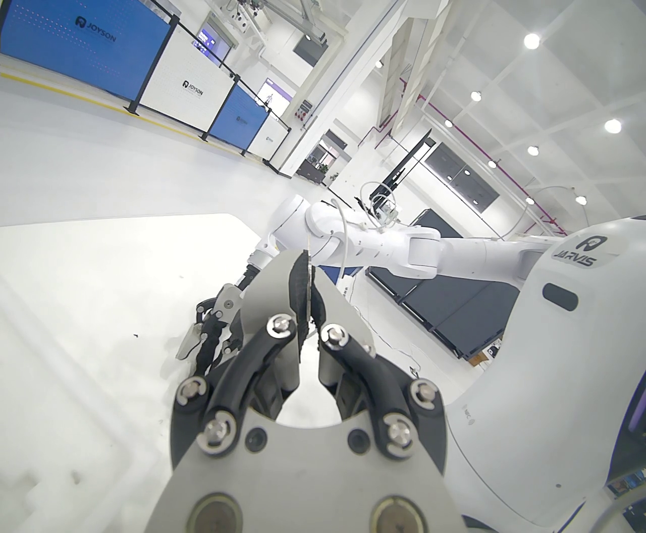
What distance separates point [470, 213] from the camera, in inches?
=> 241.4 inches
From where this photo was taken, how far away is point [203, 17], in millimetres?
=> 4039 millimetres
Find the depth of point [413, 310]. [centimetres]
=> 420.2 centimetres
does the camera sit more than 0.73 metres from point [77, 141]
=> yes
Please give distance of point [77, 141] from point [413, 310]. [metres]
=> 4.656 metres
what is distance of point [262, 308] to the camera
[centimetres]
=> 10.2 centimetres
